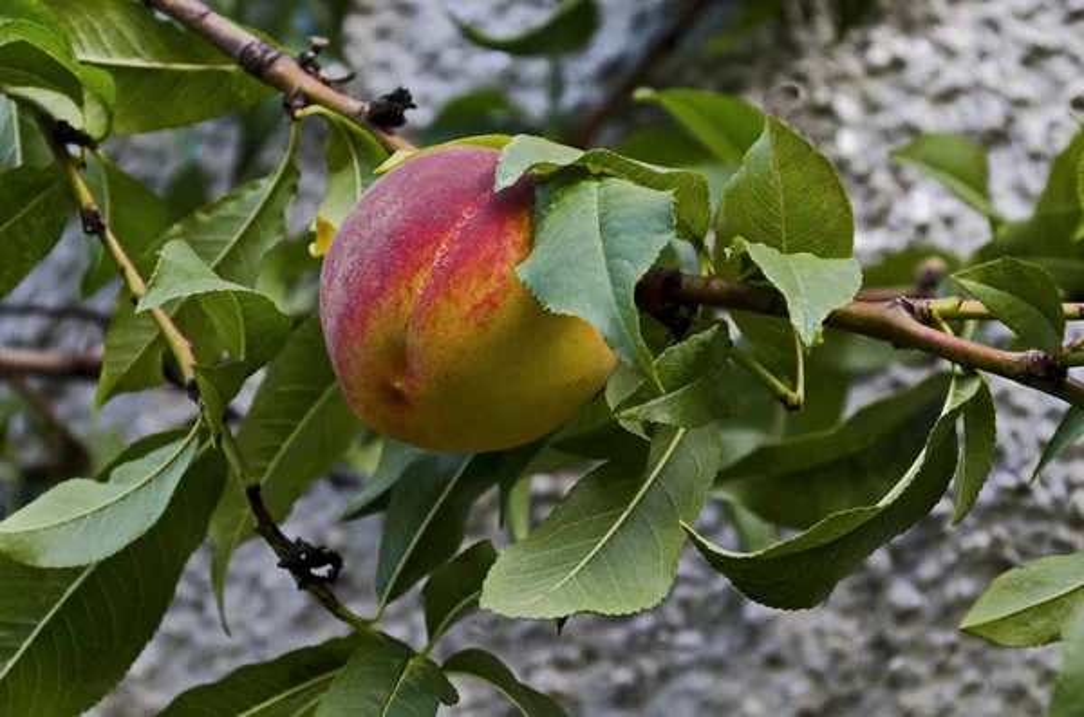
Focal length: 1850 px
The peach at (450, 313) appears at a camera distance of 0.388 m.
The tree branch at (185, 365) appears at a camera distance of 0.442 m.
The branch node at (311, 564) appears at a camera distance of 0.426 m.
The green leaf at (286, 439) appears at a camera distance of 0.503 m.
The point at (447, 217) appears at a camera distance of 0.396 m.
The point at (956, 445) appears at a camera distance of 0.420 m.
